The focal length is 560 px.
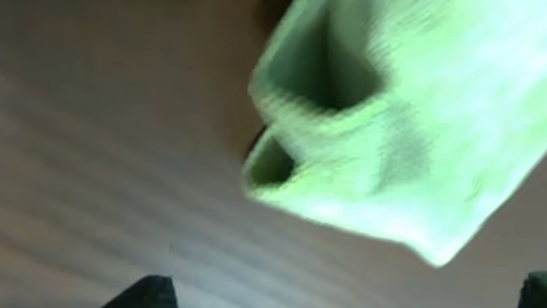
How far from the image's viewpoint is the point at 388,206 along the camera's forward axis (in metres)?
0.193

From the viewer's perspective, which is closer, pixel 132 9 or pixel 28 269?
pixel 132 9

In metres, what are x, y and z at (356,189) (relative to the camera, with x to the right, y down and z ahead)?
(0.027, 0.011, 0.176)

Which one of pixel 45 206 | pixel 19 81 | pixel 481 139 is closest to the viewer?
pixel 19 81

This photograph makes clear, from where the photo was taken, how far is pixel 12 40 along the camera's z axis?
12.0 cm

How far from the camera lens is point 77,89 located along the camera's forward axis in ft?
0.441

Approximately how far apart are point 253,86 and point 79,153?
5.0 centimetres

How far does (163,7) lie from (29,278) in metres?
0.084

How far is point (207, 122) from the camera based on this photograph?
6.35 inches

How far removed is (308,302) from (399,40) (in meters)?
0.147

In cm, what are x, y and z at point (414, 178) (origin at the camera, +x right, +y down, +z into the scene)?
(5.0, 0.9, 19.3)

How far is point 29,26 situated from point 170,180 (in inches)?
2.45

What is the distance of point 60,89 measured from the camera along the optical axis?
5.20 inches

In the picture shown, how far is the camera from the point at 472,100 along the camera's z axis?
188mm

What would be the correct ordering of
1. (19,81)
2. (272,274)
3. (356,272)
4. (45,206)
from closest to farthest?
1. (19,81)
2. (45,206)
3. (272,274)
4. (356,272)

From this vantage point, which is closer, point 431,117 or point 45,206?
point 45,206

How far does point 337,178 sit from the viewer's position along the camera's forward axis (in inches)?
6.64

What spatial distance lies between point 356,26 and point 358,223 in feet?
0.268

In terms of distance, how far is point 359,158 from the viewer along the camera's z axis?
164 mm

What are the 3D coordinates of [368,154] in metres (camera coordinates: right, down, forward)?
(0.029, 0.000, 0.165)

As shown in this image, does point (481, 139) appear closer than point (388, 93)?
No

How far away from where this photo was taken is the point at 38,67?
126 mm

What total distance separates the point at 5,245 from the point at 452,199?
150mm
